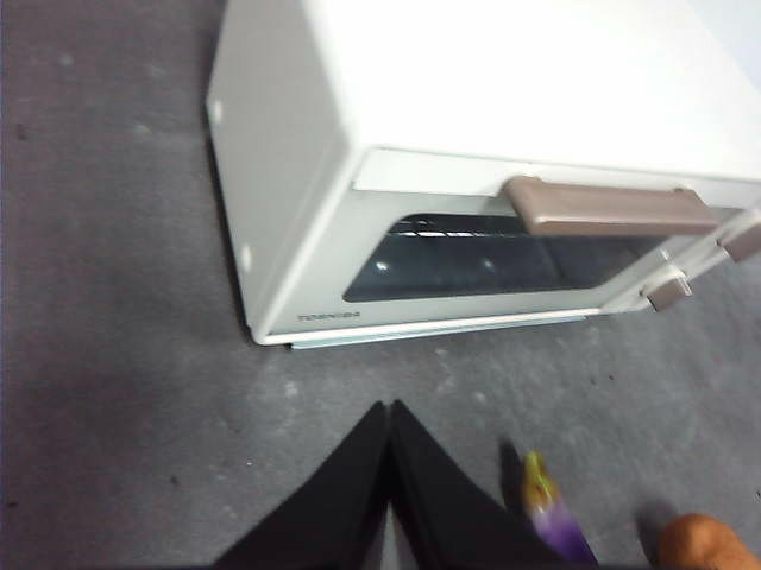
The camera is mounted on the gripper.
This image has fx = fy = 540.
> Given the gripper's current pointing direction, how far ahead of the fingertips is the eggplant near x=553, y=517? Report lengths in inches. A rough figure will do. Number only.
7
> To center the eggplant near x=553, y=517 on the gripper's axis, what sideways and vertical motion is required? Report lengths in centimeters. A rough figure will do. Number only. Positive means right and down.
[11, 20]
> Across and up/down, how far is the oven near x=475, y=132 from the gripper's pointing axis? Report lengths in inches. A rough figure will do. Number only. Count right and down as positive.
[1, -2]
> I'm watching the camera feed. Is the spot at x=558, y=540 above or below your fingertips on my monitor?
below
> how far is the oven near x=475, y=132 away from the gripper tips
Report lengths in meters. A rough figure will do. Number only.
0.14
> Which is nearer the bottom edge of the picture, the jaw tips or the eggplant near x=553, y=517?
the eggplant near x=553, y=517
